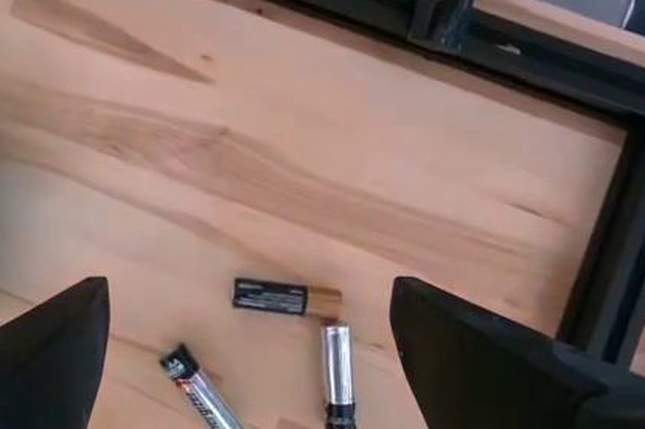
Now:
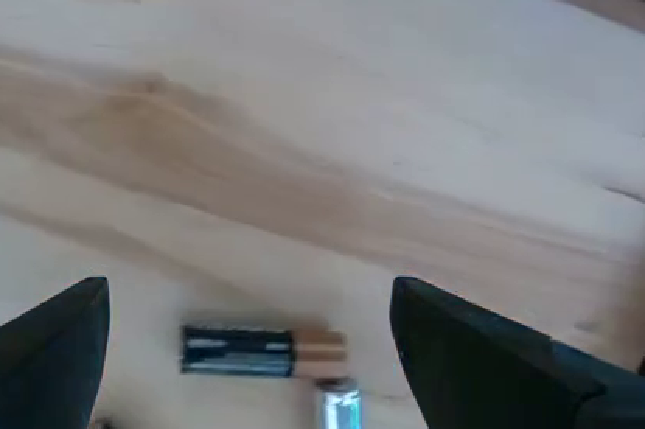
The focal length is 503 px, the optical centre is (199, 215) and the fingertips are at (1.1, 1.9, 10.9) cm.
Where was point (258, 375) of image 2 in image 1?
[282, 312]
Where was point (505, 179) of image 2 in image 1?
[443, 197]
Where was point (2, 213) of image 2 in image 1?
[131, 204]
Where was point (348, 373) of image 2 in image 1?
[342, 317]
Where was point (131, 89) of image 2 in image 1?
[211, 134]
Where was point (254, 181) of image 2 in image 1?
[282, 190]
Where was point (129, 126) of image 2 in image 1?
[210, 156]
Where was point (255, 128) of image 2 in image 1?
[284, 159]
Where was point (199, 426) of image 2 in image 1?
[243, 344]
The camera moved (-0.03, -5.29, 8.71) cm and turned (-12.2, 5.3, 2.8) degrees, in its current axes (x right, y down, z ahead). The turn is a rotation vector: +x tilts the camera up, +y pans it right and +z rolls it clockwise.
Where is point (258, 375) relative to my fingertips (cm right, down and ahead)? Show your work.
In image 1: (282, 312)
Lens distortion: small
Corrected for the turn = (282, 312) rotated by (12.2, -5.3, -2.8) degrees = (236, 200)
Disparity in y = 200 - 375 = -175 px
Pixels from centre = 200 - 215 = -15 px
Depth = (focal length * move down - pixels from centre * move ahead) / disparity = (503 * (-5.29) - (-15) * 8.71) / (-175) = (-2660.87 - (-130.65)) / (-175) = -2530.22 / (-175) = 14.5 cm
Right of the camera = (x - centre x) * depth / focal length = (258 - 199) * 14.5 / 503 = 1.7 cm
Down from the camera = (y - centre y) * depth / focal length = (375 - 215) * 14.5 / 503 = 4.6 cm
Offset = (right, down, depth) - fingertips = (1.7, 4.6, 14.5) - (1.1, 1.9, 10.9) = (0.6, 2.7, 3.6) cm
Between the fingers? no
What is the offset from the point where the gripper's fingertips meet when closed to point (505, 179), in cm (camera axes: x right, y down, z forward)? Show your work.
In image 1: (443, 197)
Lens distortion: small
Corrected for the turn = (443, 197) rotated by (12.2, -5.3, -2.8) degrees = (391, 79)
Disparity in x = 391 - 505 = -114 px
Pixels from centre = 391 - 199 = 192 px
Depth = (focal length * move right - pixels from centre * move ahead) / disparity = (503 * (-0.03) - 192 * 8.71) / (-114) = (-15.09 - 1672.32) / (-114) = -1687.41 / (-114) = 14.8 cm
Right of the camera = (x - centre x) * depth / focal length = (505 - 199) * 14.8 / 503 = 9.0 cm
Down from the camera = (y - centre y) * depth / focal length = (179 - 215) * 14.8 / 503 = -1.1 cm
Offset = (right, down, depth) - fingertips = (9.0, -1.1, 14.8) - (1.1, 1.9, 10.9) = (7.9, -3.0, 3.9) cm
Between the fingers? no
